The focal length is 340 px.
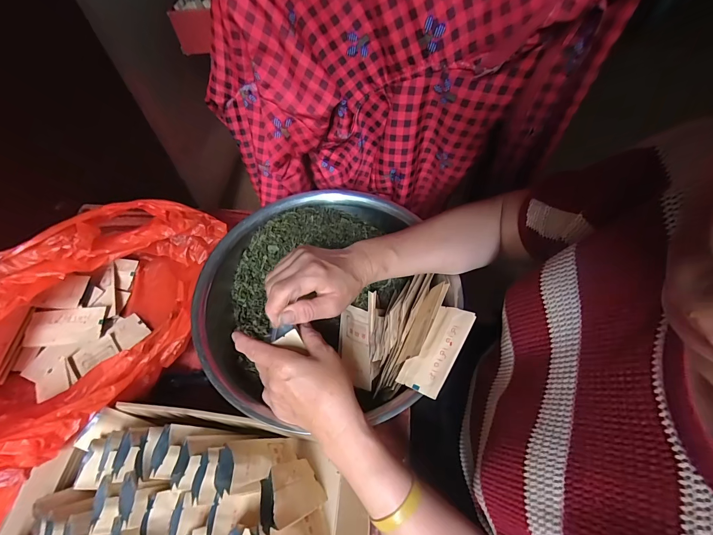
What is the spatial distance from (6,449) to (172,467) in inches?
5.53

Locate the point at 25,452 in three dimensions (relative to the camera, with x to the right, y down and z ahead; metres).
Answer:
(-0.307, 0.171, 0.316)

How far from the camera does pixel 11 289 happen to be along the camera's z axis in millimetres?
424

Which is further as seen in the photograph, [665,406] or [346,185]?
[346,185]

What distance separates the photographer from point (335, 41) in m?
0.435

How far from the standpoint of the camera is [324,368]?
33.8 centimetres

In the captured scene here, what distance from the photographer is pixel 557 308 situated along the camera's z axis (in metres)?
0.299

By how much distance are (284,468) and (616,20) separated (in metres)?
0.587

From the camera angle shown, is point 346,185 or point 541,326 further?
point 346,185

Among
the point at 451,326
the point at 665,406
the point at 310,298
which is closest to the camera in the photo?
the point at 665,406

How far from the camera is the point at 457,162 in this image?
52.9 cm

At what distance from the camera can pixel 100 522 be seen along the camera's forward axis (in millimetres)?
325

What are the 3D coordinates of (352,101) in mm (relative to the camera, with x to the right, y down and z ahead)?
(-5, -247, 510)

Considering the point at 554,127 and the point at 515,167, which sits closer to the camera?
the point at 554,127

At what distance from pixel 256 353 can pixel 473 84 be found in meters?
0.410

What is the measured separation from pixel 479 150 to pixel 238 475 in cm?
51.5

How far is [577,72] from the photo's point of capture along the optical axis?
0.416 metres

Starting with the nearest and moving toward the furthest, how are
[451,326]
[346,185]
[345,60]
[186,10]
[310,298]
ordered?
[310,298] → [451,326] → [345,60] → [346,185] → [186,10]

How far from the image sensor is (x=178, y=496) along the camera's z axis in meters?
0.345

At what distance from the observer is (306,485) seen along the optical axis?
377mm

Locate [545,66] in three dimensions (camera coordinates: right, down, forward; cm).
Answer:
(23.5, -25.1, 42.6)

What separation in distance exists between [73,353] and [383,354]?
0.439 meters

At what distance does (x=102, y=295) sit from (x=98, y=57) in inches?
19.20
